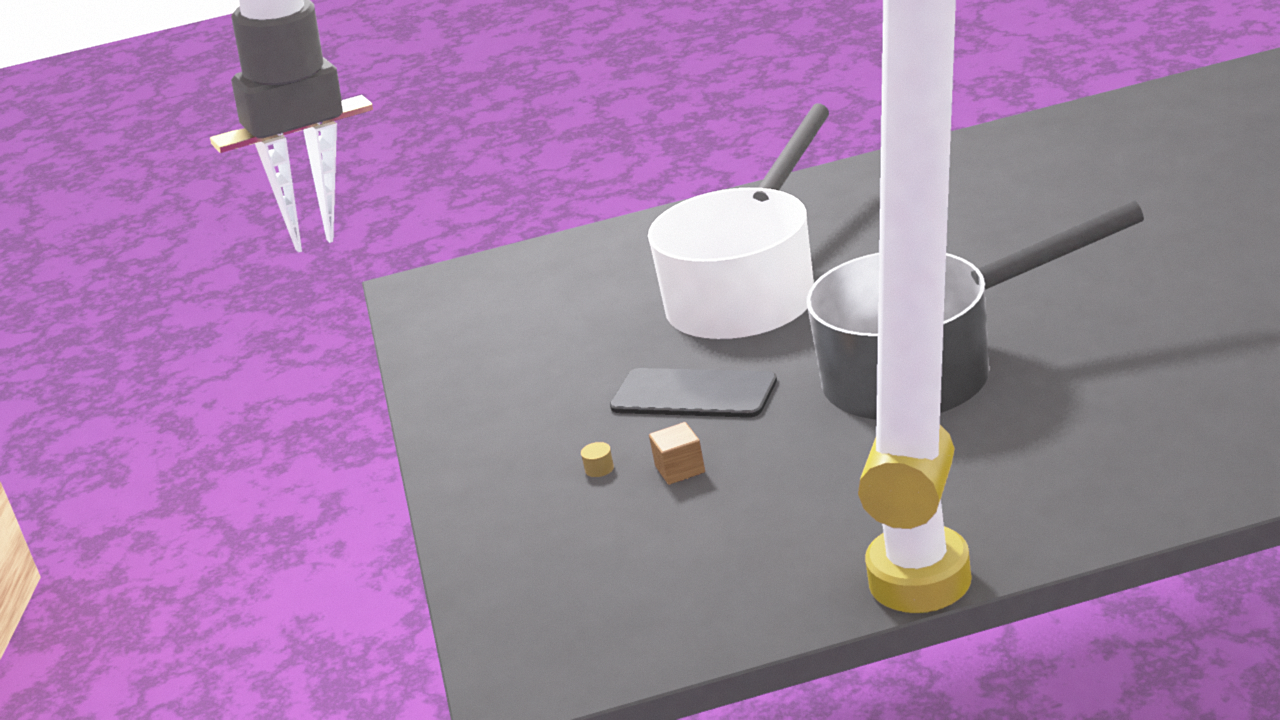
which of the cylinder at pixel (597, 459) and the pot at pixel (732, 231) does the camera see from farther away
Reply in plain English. Between the cylinder at pixel (597, 459) and the pot at pixel (732, 231), the more distant from the lens is the pot.
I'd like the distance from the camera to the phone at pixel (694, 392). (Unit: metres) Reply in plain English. In camera coordinates, the phone at pixel (694, 392) has a depth of 1.80 metres.
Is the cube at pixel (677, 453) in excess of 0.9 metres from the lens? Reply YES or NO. YES.
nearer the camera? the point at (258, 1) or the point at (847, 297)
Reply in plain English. Between the point at (847, 297) and the point at (258, 1), the nearer to the camera turns out to be the point at (258, 1).
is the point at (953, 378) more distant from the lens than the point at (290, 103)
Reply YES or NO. YES.
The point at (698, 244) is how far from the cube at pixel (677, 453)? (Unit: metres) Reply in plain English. Going straight from the cube at pixel (677, 453) to the point at (698, 244) covers 0.41 metres.
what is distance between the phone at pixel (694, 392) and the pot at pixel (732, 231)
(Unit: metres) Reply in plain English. The vector from the phone at pixel (694, 392) to the pot at pixel (732, 231) has a length of 0.28 metres.
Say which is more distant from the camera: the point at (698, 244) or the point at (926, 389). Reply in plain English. Comparing the point at (926, 389) and the point at (698, 244), the more distant object is the point at (698, 244).
